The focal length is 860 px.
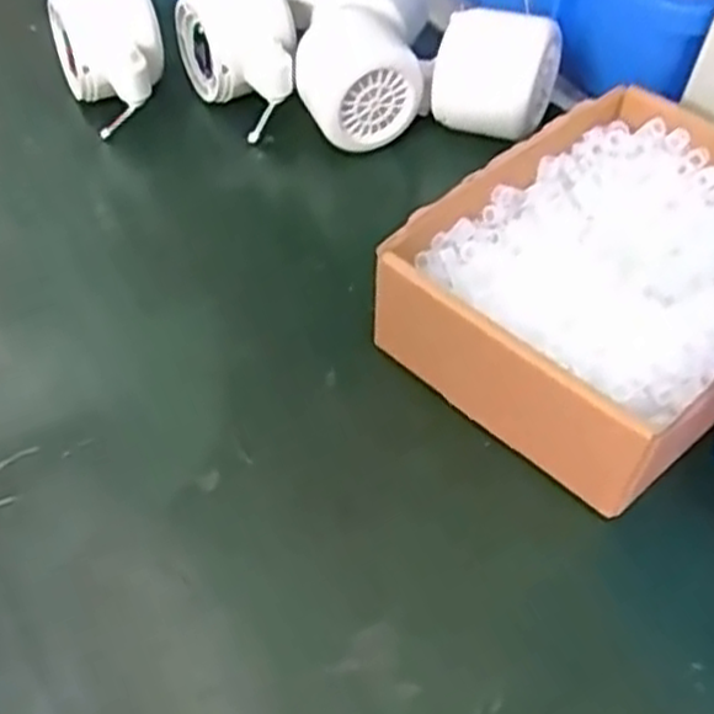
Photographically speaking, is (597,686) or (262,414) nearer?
(597,686)

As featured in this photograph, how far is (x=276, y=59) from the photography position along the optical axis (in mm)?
478

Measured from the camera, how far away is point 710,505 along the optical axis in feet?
1.130

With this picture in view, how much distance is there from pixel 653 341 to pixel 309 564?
0.515 ft

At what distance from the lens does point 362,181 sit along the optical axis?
49.5cm

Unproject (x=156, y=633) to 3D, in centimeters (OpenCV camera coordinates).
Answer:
(-7.2, 9.9, 29.2)

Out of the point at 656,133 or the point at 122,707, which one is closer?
the point at 122,707

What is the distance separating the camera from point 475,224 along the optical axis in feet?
1.287

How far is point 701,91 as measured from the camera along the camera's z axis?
1.411ft

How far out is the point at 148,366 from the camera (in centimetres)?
38.9

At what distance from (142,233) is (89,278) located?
0.050m

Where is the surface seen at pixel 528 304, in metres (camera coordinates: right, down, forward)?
(0.068, -0.020, 0.363)

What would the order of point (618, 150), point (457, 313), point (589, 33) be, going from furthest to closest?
point (589, 33)
point (618, 150)
point (457, 313)

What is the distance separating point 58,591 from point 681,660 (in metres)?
0.222

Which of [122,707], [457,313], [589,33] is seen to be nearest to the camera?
[122,707]

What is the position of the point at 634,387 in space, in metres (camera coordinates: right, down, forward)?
(0.102, 0.013, 0.334)

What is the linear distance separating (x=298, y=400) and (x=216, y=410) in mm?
36

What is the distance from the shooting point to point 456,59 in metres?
0.475

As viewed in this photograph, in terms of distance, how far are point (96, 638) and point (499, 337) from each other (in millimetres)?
185

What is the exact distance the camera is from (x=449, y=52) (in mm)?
477

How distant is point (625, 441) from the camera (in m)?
0.305

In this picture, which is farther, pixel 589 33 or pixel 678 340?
pixel 589 33

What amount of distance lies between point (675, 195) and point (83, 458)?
28.3cm
